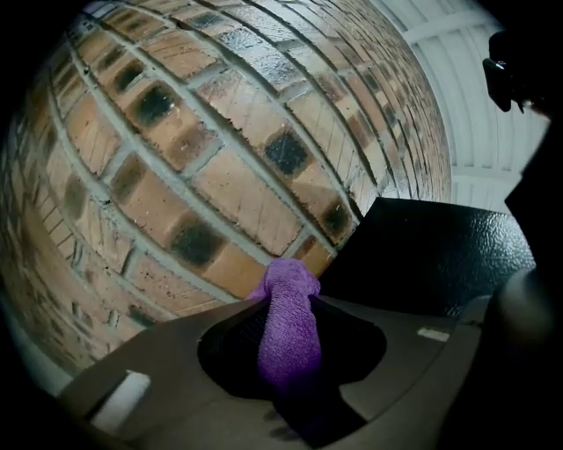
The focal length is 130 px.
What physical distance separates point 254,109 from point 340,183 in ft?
0.409

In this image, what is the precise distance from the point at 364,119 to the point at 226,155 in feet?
0.660

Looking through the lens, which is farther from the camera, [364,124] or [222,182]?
[364,124]

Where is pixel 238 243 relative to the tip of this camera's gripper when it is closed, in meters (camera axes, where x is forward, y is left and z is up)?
(0.010, 0.052, 0.037)

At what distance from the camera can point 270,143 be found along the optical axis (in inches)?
4.38

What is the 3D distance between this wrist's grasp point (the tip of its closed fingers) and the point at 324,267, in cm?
7.6

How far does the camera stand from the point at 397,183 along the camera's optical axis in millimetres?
212

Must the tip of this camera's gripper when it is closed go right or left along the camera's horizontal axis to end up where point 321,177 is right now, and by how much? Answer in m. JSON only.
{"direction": "right", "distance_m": 0.032}

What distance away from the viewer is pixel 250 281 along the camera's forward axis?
0.133m

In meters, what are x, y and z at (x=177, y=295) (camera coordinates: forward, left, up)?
(0.104, 0.111, -0.072)

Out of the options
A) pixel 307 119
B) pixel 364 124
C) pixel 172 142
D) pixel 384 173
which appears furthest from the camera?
pixel 384 173

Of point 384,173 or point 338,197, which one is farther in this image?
point 384,173

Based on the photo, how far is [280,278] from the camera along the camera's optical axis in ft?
0.333

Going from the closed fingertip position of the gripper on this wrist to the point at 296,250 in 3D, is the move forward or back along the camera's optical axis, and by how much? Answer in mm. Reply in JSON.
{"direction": "forward", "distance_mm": 38}

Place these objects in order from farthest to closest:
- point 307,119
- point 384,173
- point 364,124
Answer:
1. point 384,173
2. point 364,124
3. point 307,119

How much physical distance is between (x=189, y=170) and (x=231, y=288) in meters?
0.119

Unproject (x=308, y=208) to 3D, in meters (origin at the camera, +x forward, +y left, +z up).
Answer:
(0.142, -0.024, 0.018)

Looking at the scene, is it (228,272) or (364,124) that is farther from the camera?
(364,124)

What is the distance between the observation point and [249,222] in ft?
0.394

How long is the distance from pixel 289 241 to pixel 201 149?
0.396ft

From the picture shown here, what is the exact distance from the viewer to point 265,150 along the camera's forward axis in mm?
111

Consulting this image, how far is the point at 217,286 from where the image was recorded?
120 millimetres

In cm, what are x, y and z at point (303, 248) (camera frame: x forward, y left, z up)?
(15.1, -2.1, -2.6)

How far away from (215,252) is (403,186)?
0.357 meters

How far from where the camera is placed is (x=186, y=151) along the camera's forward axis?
8.5cm

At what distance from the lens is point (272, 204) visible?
0.410ft

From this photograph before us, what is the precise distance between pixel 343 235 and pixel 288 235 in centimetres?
8.4
